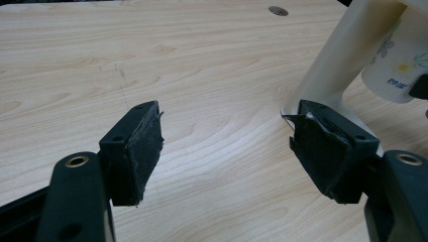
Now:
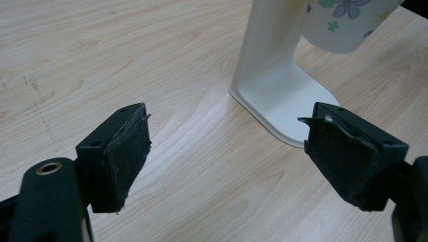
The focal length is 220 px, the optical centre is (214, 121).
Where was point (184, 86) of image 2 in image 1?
[242, 99]
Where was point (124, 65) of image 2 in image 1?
[194, 71]
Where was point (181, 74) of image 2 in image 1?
[240, 89]
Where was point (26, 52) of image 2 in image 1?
[119, 47]
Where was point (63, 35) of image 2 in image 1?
[148, 39]
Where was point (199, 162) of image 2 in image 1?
[248, 165]
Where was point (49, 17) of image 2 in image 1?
[139, 23]
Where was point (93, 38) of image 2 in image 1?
[171, 46]
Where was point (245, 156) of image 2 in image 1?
[289, 170]
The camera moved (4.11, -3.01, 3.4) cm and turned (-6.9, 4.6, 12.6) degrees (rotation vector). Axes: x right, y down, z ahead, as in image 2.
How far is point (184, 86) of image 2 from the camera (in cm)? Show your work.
In image 1: (242, 99)
Lens distortion: small
With the camera's turn undone = (242, 99) rotated by (6.9, -4.6, -12.6) degrees = (216, 68)
Disparity in x = 216 - 184 = 32 px
Pixels from centre = 216 - 214 = 2 px
Depth = (focal length × move right - pixels from centre × move ahead) / disparity = (220 × 4.11 - 2 × 3.4) / 32 = (904.2 - 6.8) / 32 = 897.4 / 32 = 28.0 cm
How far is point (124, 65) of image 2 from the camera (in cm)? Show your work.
In image 1: (194, 71)
Lens distortion: small
With the camera's turn undone = (194, 71) rotated by (6.9, -4.6, -12.6) degrees = (161, 49)
Disparity in x = 161 - 124 = 37 px
Pixels from centre = 161 - 214 = -53 px
Depth = (focal length × move right - pixels from centre × move ahead) / disparity = (220 × 4.11 - (-53) × 3.4) / 37 = (904.2 - (-180.2)) / 37 = 1084.4 / 37 = 29.3 cm
